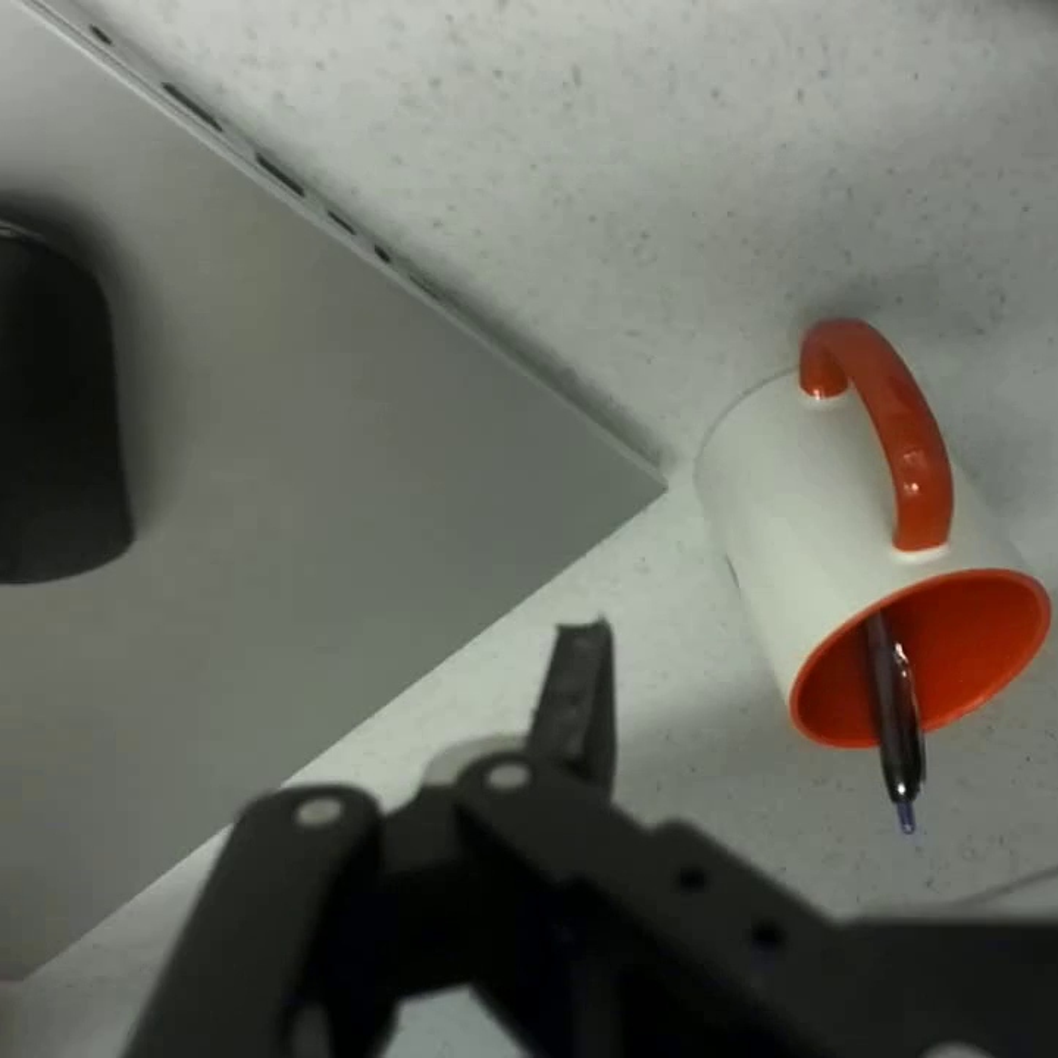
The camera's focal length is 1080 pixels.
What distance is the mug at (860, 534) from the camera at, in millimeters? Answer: It's about 304 mm away.
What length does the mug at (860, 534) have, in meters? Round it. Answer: Approximately 0.13 m.
